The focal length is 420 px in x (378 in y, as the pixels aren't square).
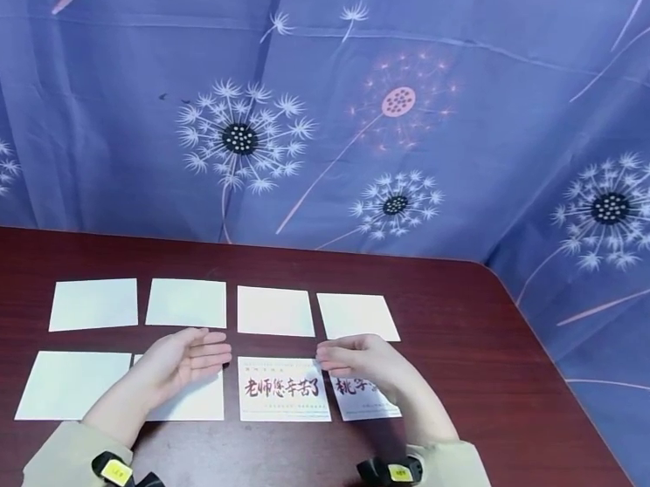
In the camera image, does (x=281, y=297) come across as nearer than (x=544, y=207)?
Yes

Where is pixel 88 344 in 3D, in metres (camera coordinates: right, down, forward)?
(-0.291, 0.140, 0.470)

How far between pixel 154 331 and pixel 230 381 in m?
0.124

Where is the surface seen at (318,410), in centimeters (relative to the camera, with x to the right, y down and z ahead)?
(-0.9, 22.4, 50.4)

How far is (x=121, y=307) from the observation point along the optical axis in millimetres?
523

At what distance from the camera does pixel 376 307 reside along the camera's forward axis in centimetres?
66.2

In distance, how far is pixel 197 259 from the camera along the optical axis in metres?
0.646

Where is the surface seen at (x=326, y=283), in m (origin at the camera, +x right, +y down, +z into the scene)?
(0.002, 0.071, 0.676)

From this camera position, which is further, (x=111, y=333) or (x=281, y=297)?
(x=281, y=297)

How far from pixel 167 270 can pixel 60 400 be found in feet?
0.821

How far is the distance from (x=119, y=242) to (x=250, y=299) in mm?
243

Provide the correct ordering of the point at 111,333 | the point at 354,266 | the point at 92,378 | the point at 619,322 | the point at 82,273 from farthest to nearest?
the point at 354,266 > the point at 619,322 > the point at 82,273 > the point at 111,333 > the point at 92,378

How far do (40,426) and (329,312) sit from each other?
40.2 centimetres

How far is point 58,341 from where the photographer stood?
1.512ft

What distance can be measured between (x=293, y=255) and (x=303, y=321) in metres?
0.157

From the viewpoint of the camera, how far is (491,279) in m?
0.797

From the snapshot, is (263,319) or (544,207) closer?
(263,319)

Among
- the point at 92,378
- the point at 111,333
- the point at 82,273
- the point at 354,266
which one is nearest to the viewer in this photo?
the point at 92,378

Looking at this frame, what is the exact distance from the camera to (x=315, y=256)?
0.729 meters

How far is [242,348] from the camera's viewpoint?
1.762 feet

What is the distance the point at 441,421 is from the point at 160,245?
1.576 ft

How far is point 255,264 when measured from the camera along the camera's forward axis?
2.203ft

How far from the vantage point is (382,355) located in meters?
0.465
